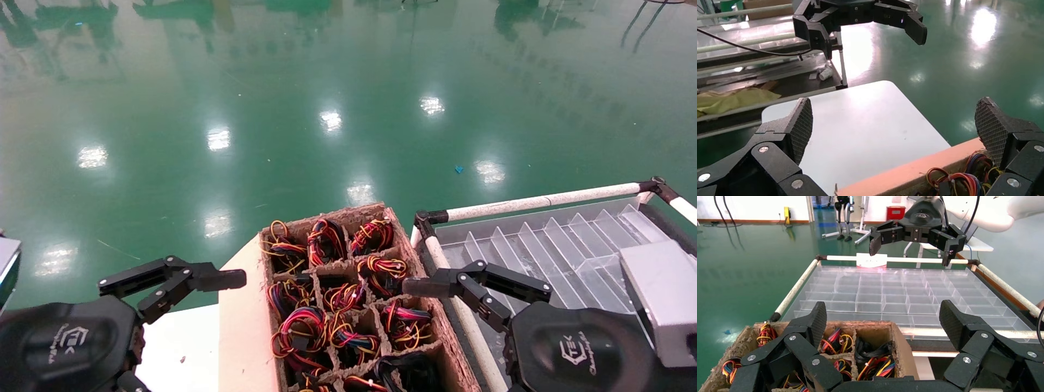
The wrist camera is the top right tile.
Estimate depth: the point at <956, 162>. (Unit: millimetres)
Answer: 428 mm from the camera.
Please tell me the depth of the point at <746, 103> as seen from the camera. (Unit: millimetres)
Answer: I'd estimate 1325 mm.
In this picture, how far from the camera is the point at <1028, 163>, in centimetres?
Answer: I'd estimate 8.7 cm.
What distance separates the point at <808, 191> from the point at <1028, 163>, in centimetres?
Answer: Straight line: 7.4 cm.
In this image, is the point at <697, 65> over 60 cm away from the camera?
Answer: Yes.
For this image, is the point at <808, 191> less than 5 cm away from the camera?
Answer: No.
